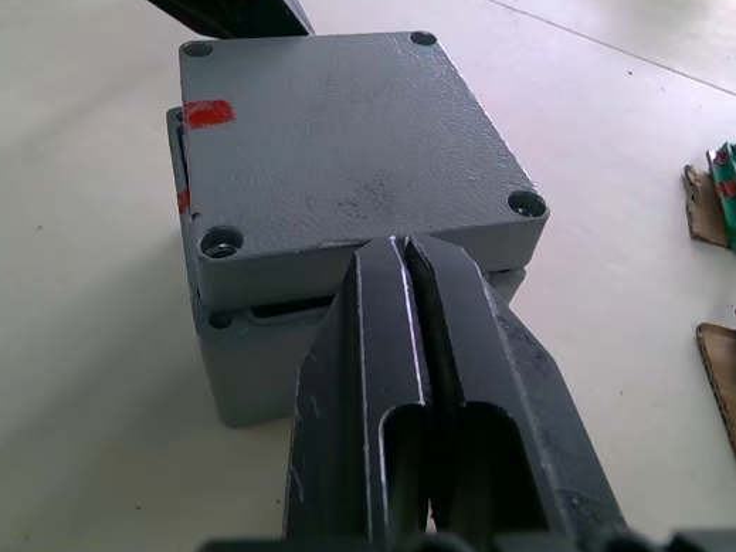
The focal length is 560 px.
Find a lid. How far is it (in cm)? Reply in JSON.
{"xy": [352, 145], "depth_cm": 12.2}
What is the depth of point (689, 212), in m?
0.20
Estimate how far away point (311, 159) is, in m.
0.12
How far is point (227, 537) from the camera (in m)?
0.11
